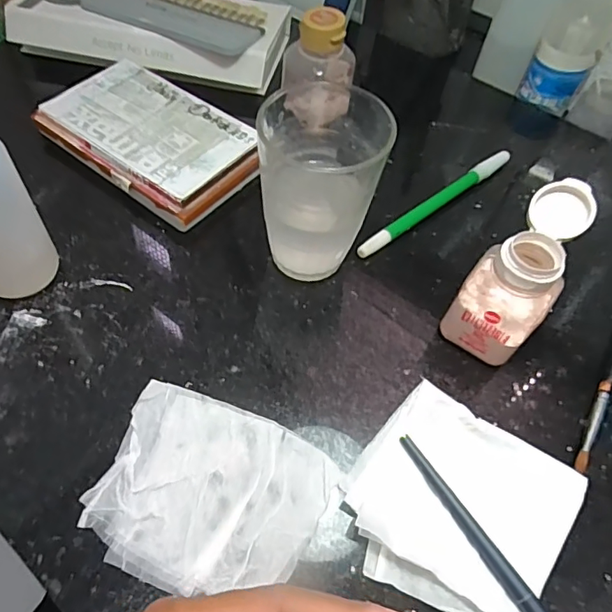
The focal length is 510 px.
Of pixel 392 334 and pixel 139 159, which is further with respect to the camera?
pixel 139 159

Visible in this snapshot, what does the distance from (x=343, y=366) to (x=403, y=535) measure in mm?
95

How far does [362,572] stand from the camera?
0.22m

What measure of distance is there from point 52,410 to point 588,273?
13.09 inches

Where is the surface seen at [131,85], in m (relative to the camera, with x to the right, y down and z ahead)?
(-0.131, -0.162, 0.381)

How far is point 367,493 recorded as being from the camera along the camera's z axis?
23.8 centimetres

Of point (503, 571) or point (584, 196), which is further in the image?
point (584, 196)

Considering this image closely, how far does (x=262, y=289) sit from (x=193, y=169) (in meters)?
0.10

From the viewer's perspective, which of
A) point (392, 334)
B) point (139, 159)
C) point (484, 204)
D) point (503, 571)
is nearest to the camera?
point (503, 571)

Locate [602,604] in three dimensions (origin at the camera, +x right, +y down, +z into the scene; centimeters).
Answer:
(13.0, 13.3, 22.6)

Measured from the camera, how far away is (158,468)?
0.24m

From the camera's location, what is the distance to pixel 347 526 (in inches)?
9.18

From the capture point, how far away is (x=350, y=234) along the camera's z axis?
0.29 meters

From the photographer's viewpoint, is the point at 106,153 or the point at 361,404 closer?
the point at 361,404

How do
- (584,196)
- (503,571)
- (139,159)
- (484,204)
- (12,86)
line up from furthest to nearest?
(12,86)
(484,204)
(139,159)
(584,196)
(503,571)

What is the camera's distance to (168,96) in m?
0.38

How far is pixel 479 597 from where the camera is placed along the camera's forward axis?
8.53 inches

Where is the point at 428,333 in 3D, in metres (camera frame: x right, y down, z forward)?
(0.070, 0.017, 0.303)

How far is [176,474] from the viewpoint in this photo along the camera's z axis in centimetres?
23.9

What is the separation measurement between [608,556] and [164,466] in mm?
213

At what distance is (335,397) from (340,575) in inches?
3.49

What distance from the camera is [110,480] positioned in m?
0.23

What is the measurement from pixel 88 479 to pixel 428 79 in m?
0.50
